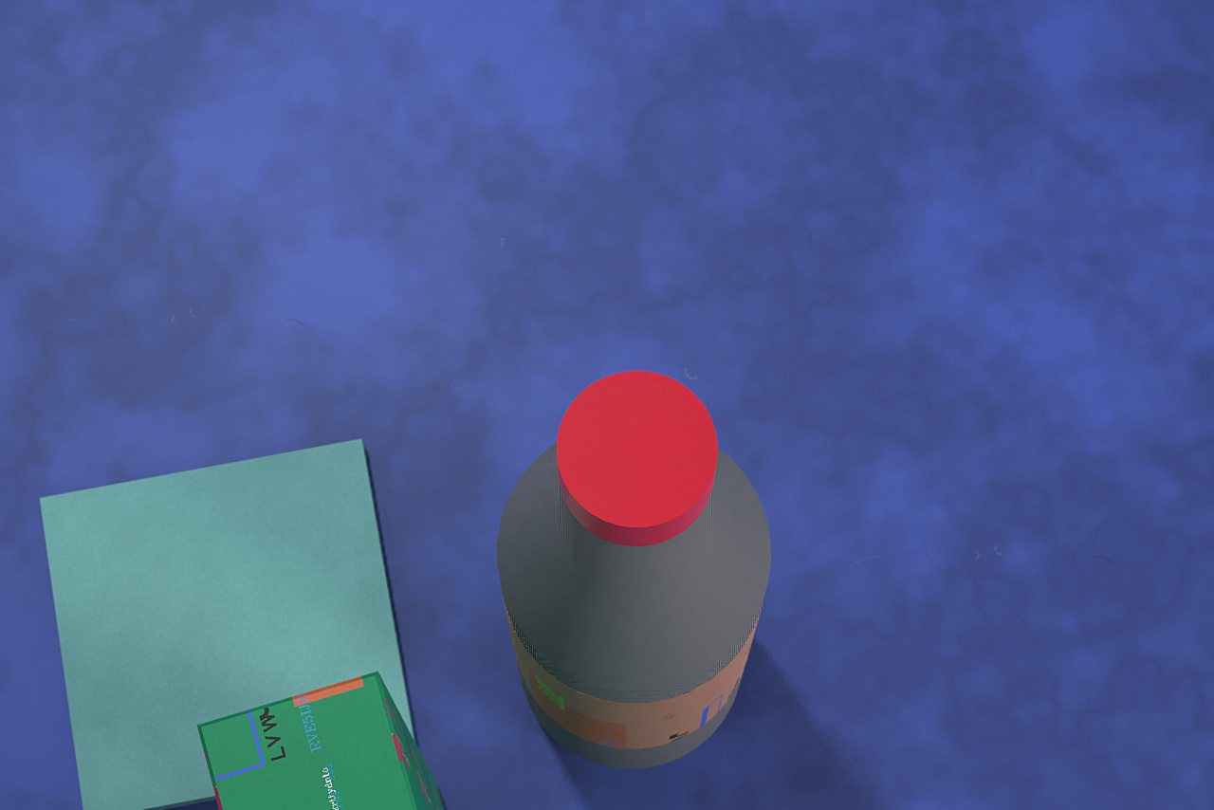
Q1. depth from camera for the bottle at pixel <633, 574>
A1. 54.2 centimeters.

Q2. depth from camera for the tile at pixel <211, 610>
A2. 72.5 centimeters.

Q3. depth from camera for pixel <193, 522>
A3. 73.1 centimeters.

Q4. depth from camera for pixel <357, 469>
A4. 73.5 centimeters.

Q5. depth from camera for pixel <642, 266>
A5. 75.7 centimeters.

